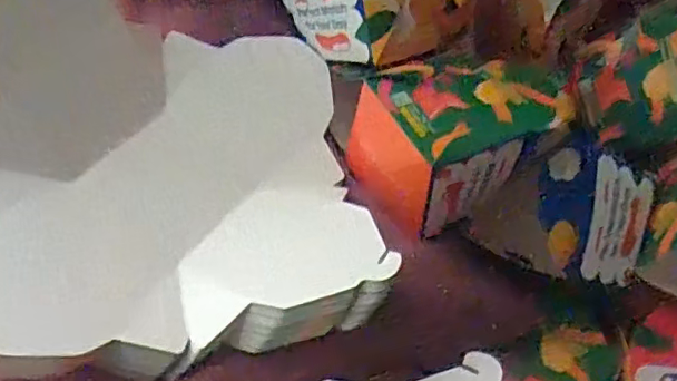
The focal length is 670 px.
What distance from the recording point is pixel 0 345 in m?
0.332

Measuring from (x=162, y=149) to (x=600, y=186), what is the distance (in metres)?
0.305

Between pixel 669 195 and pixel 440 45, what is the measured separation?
0.209 meters

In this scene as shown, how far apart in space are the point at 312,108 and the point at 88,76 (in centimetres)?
15.8

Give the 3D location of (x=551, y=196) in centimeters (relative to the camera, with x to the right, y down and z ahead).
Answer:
(14.2, 0.4, 44.8)

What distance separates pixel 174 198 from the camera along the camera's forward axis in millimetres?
437

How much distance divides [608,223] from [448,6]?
0.623ft

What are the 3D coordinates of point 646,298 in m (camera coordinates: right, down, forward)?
(0.229, 0.080, 0.499)

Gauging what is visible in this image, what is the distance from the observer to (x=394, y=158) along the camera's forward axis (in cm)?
47.2

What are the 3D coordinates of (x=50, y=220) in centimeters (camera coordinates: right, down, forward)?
(-16.8, 1.7, 39.1)

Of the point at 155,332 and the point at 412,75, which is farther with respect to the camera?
the point at 412,75

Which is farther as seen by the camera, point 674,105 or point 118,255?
point 674,105

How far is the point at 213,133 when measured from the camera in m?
0.473

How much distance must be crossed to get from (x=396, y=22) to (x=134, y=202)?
21.1 centimetres

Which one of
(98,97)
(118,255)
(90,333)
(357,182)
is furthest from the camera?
(357,182)

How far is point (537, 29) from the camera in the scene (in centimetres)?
53.4

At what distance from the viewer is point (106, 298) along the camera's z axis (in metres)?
0.379

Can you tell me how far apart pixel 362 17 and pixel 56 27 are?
0.641 feet

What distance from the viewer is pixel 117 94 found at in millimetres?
449

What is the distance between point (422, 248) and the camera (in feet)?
1.538

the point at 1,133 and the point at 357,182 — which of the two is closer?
the point at 1,133

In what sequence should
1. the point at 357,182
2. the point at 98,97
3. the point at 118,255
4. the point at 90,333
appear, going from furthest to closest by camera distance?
1. the point at 357,182
2. the point at 98,97
3. the point at 118,255
4. the point at 90,333

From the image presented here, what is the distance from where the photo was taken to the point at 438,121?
421 mm
